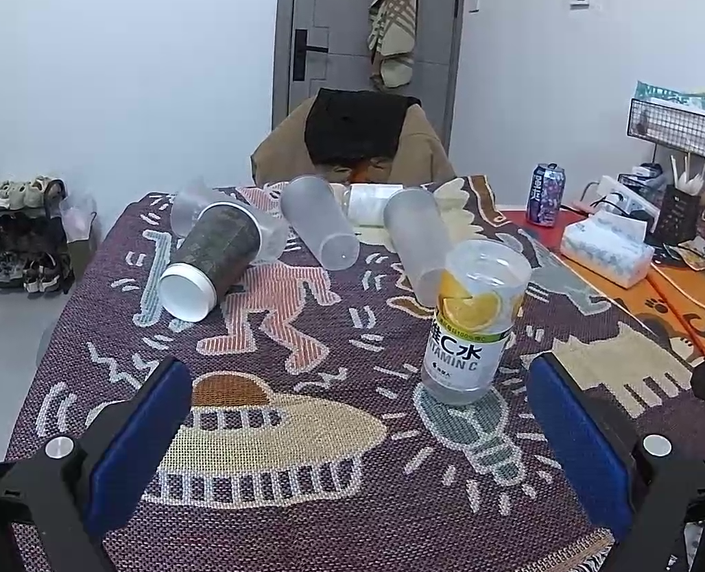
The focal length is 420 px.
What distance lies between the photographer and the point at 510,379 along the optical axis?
0.374m

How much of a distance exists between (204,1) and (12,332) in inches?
66.21

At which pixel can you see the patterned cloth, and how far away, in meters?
[289,494], 0.260 meters

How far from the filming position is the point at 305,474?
0.277 meters

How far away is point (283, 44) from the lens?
5.333ft

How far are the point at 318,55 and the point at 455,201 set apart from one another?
1.333 metres

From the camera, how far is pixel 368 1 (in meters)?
1.606

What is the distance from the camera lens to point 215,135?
5.790ft

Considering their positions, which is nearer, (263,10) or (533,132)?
(533,132)

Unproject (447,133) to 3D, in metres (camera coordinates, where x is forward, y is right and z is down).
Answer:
(2.034, 0.491, -0.777)

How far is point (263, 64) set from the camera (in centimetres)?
165.8

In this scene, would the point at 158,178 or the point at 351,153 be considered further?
the point at 158,178

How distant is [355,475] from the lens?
0.280 metres

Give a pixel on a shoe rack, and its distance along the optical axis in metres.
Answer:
(12, 234), 1.511 metres

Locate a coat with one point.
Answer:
(351, 138)

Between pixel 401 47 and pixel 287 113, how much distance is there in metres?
0.600

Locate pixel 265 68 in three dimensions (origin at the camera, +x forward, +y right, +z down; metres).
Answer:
(1.667, -0.395, -0.959)

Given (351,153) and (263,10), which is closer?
(351,153)

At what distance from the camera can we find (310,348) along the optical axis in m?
0.400

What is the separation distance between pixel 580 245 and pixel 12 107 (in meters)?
2.223
